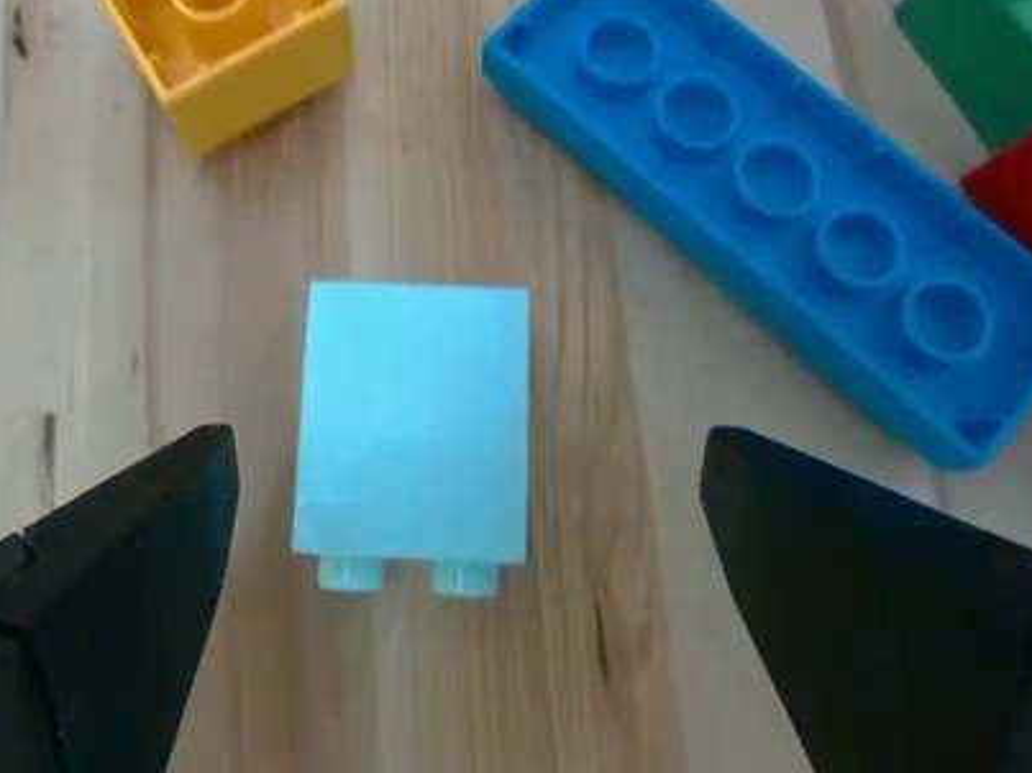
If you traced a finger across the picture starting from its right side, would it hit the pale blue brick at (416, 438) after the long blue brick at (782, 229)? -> yes
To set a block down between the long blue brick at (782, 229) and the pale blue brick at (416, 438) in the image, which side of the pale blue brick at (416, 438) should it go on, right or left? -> right
